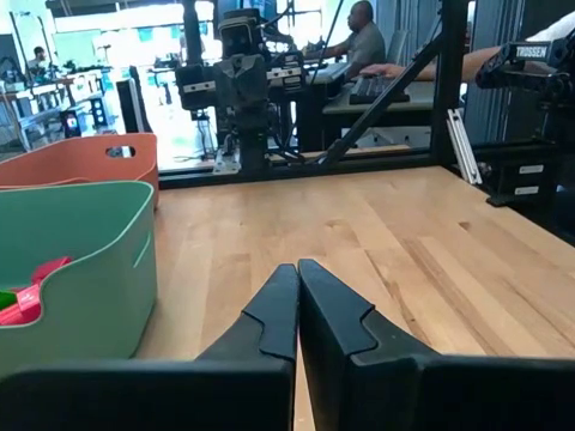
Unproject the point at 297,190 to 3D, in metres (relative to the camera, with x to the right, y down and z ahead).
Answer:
(0.016, -0.042, 0.679)

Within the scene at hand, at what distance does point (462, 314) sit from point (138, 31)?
4.159m

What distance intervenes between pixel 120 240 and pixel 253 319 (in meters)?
0.241

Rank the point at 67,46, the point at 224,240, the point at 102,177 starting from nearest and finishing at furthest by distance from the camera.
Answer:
the point at 224,240
the point at 102,177
the point at 67,46

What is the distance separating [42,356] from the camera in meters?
0.273

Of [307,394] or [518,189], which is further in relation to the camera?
[518,189]

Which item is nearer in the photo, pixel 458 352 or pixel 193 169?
pixel 458 352

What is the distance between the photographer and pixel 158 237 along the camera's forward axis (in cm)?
54.3

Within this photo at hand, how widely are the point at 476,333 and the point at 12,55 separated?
4.639m

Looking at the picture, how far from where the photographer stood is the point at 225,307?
0.388 metres

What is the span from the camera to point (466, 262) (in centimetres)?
44.6

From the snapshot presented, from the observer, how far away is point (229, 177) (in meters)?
0.741

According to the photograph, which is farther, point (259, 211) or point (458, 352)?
point (259, 211)

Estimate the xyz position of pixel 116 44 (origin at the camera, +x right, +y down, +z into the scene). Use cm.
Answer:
(-169.9, -169.7, 372.3)

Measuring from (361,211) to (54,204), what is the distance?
0.407 meters

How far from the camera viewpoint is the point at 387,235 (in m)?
0.511

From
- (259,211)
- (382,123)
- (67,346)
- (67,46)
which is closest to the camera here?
(67,346)

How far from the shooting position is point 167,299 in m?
0.403

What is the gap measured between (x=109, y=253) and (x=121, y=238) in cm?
1.7

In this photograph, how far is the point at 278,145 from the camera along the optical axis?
2.538 ft

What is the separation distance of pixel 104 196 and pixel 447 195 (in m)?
0.497

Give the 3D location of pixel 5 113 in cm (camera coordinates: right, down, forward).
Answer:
(-284.4, -103.5, 366.3)

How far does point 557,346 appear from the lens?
32.3 cm
